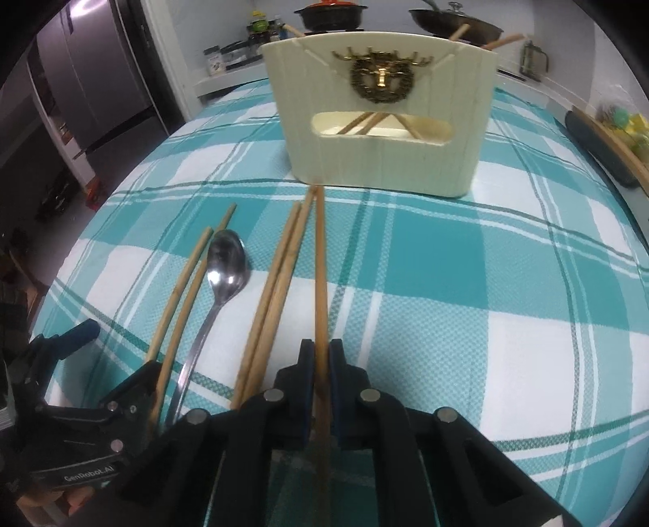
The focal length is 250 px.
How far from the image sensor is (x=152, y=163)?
31.5 cm

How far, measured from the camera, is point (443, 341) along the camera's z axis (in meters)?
0.12

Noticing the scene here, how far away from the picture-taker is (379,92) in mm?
115

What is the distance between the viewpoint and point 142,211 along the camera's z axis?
0.23 m

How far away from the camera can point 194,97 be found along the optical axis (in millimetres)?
559

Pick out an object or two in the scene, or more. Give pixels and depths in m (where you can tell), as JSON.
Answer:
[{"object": "wok", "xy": [454, 20]}, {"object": "spoon", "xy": [225, 267], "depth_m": 0.142}, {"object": "holder", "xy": [385, 121]}, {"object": "fridge", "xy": [93, 73]}]

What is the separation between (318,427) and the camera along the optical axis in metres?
0.10

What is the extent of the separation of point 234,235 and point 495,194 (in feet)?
0.70

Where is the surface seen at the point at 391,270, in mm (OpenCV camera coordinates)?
(42, -6, 145)

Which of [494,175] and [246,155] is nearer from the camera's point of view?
[494,175]

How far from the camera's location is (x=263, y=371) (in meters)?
0.12

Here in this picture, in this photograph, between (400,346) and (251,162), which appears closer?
(400,346)

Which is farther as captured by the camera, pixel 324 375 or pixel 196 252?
pixel 196 252

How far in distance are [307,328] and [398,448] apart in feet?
0.28

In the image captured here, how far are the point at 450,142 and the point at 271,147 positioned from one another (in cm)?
19.5

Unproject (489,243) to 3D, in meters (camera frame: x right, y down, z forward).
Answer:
(0.119, -0.027, 0.145)

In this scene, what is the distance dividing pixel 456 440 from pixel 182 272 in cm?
19.0

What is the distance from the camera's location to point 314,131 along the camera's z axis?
15.4 centimetres
